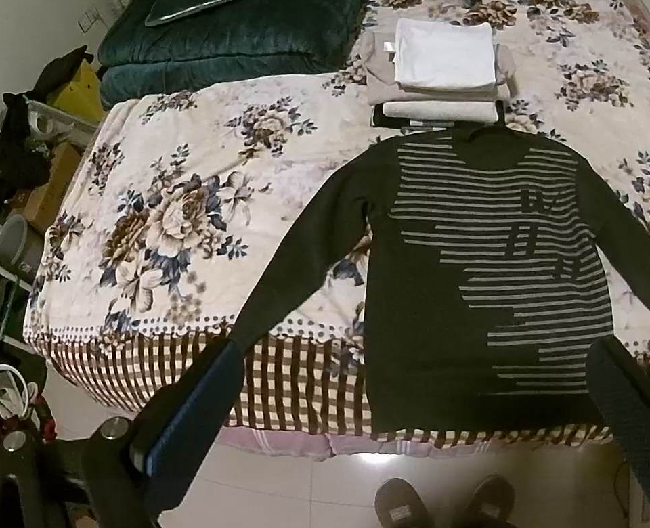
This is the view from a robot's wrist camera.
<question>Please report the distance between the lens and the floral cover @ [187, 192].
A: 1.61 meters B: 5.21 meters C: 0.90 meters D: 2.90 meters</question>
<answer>C</answer>
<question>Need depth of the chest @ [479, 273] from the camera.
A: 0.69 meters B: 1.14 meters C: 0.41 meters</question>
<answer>A</answer>
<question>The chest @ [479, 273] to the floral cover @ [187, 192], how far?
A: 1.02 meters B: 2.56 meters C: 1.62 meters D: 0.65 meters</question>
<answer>D</answer>
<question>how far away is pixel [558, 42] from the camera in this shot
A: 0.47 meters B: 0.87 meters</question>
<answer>B</answer>
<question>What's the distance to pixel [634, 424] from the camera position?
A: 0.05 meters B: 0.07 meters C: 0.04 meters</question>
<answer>B</answer>
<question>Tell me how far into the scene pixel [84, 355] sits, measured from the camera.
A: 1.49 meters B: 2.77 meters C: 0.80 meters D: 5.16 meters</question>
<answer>C</answer>
